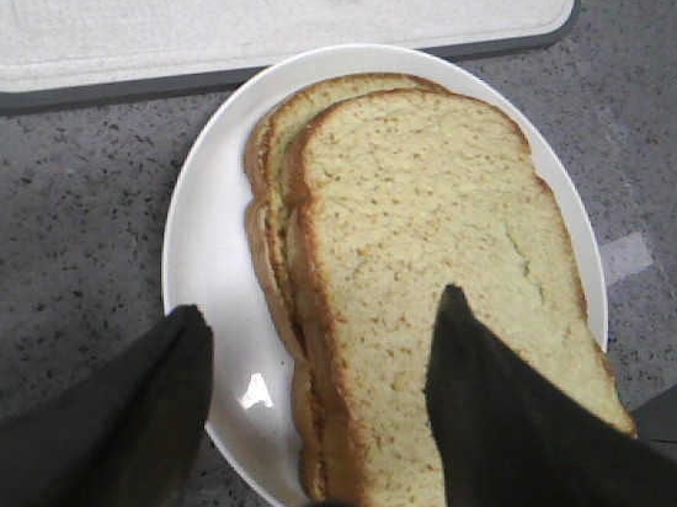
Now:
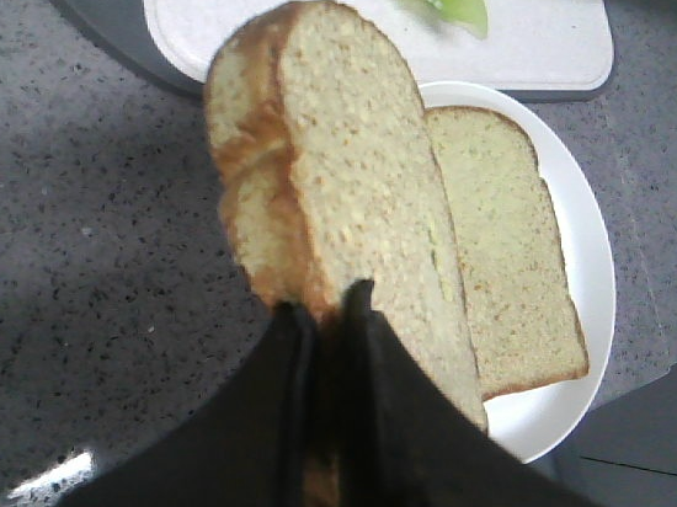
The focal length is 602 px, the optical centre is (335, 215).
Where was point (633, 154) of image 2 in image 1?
[618, 103]
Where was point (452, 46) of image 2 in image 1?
[351, 3]
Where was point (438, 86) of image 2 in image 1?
[325, 52]
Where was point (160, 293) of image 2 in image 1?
out of view
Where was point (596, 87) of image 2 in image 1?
[556, 29]
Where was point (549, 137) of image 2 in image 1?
[490, 96]
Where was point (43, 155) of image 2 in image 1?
out of view
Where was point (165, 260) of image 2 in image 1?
out of view
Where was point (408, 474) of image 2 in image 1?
on the gripper
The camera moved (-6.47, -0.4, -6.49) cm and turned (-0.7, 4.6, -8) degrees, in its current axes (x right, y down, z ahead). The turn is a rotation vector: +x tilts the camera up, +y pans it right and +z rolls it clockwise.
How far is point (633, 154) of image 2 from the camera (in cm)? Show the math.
Match in image 1: (618, 103)
Lens distortion: small
Without the rotation = (618, 103) rotated by (0.7, -4.6, 8) degrees = (574, 135)
Parallax in x = 574 − 633 = -59 px
Pixels from centre = 574 − 335 = 239 px
Depth = (focal length × move right − pixels from centre × move ahead) ÷ parallax = (602 × (-6.47) − 239 × (-6.49)) ÷ (-59) = (-3894.94 − (-1551.11)) ÷ (-59) = -2343.83 ÷ (-59) = 39.7 cm
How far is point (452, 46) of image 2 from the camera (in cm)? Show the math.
Match in image 1: (351, 3)
Lens distortion: small
Without the rotation = (351, 3) rotated by (0.7, -4.6, 8) degrees = (333, -4)
Parallax in x = 333 − 452 = -119 px
Pixels from centre = 333 − 335 = -2 px
Depth = (focal length × move right − pixels from centre × move ahead) ÷ parallax = (602 × (-6.47) − (-2) × (-6.49)) ÷ (-119) = (-3894.94 − 12.98) ÷ (-119) = -3907.92 ÷ (-119) = 32.8 cm
